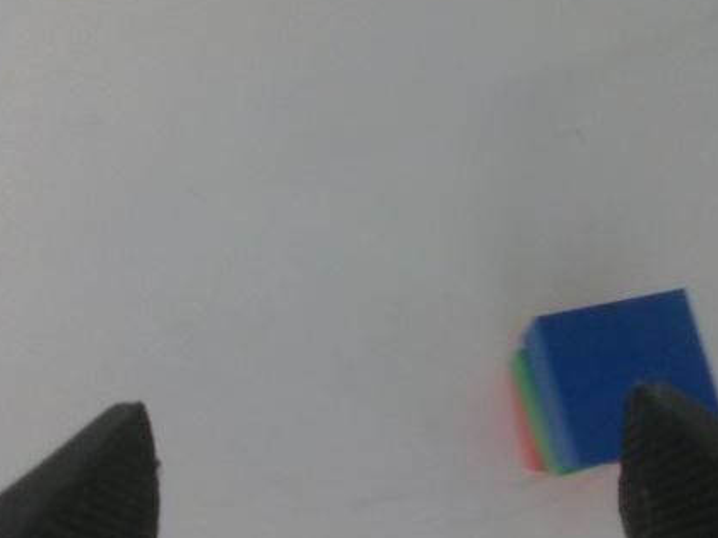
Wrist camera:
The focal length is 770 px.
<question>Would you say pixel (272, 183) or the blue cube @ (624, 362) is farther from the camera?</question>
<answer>Pixel (272, 183).</answer>
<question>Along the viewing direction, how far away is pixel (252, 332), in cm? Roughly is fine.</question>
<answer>42 centimetres.</answer>
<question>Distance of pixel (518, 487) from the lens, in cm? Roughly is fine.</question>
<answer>39 centimetres.</answer>
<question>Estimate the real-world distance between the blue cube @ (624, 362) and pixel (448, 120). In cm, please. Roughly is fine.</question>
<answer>22 centimetres.</answer>
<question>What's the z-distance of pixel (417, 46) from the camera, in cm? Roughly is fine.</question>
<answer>45 centimetres.</answer>
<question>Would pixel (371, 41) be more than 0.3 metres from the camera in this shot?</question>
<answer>Yes.</answer>
